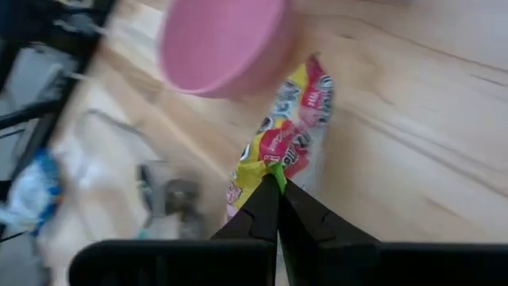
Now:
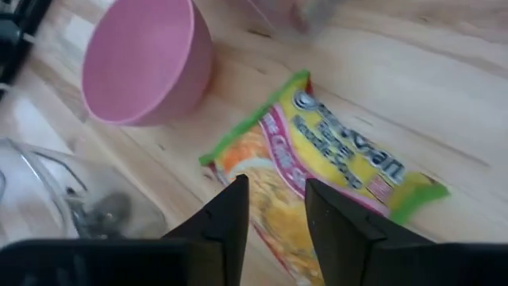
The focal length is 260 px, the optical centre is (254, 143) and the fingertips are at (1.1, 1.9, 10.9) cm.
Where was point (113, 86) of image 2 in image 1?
[188, 60]
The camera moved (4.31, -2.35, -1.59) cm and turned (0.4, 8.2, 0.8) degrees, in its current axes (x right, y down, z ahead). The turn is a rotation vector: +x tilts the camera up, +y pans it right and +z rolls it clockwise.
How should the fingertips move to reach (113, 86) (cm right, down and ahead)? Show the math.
Same point in image 1: (188, 60)
Lens distortion: small
Corrected for the turn = (188, 60) rotated by (-0.4, -8.2, -0.8) degrees = (146, 59)
Shift in x = 146 - 113 = 33 px
Pixels from centre = 146 - 254 = -108 px
Depth = (focal length × move right - pixels from centre × move ahead) / shift = (260 × 4.31 - (-108) × (-1.59)) / 33 = (1120.6 - 171.72) / 33 = 948.88 / 33 = 28.8 cm
Right of the camera ≈ -15.8 cm
Down from the camera ≈ -6.4 cm
Offset = (right, down, depth) - fingertips = (-15.8, -6.4, 28.8) - (1.1, 1.9, 10.9) = (-16.9, -8.3, 17.9) cm
Between the fingers? no
